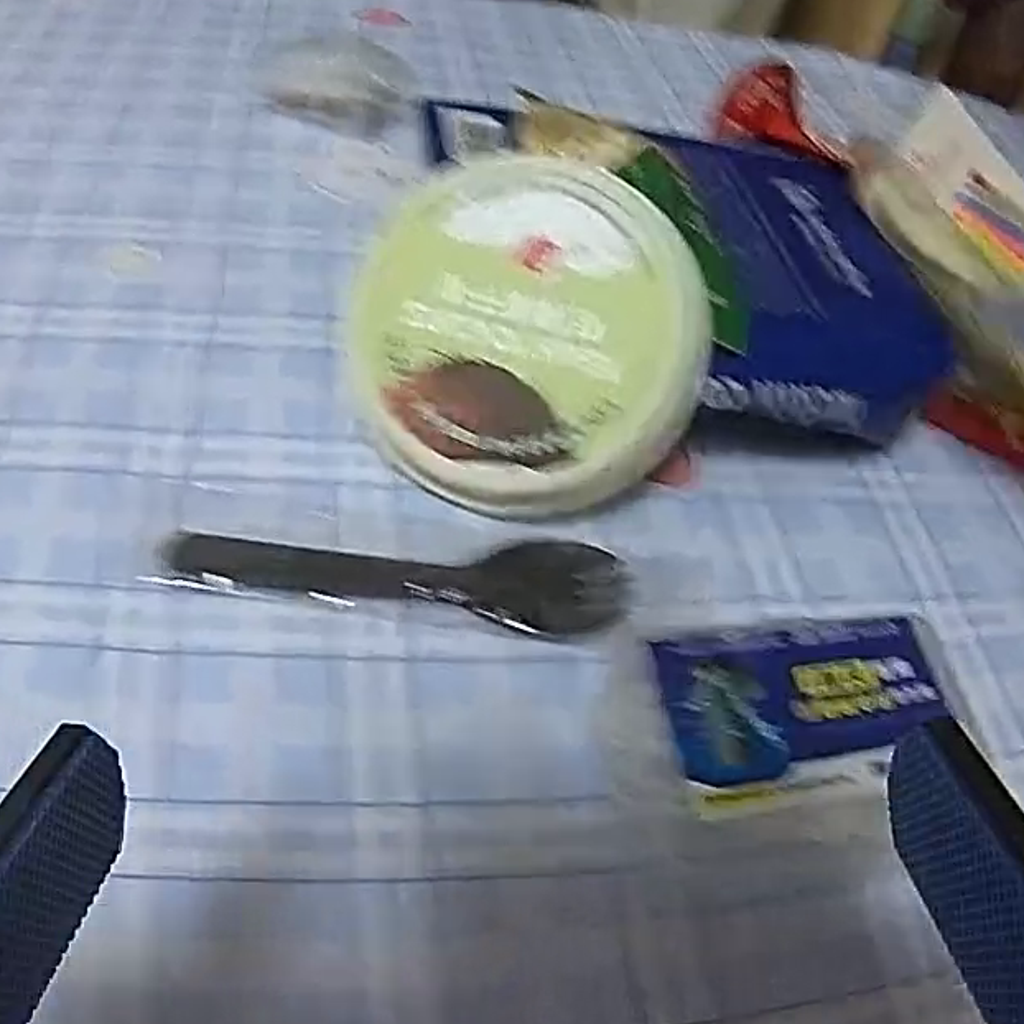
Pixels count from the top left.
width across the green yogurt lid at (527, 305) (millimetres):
84
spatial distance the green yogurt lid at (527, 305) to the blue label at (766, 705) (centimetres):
10.4
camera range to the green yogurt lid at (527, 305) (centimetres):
23.1
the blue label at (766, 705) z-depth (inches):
7.4
